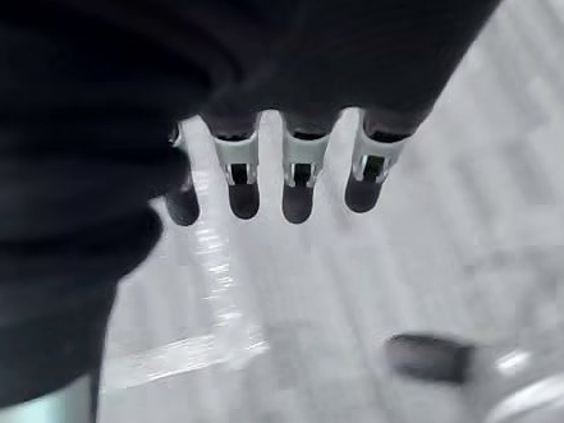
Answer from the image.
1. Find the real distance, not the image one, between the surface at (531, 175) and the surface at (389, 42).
Roughly 69.9 cm in a straight line.
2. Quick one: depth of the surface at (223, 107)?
Looks like 10.3 cm.
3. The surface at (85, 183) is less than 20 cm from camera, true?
Yes
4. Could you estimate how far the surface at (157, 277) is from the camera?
That's 70.2 cm.
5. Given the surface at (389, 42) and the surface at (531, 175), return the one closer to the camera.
That would be the surface at (389, 42).
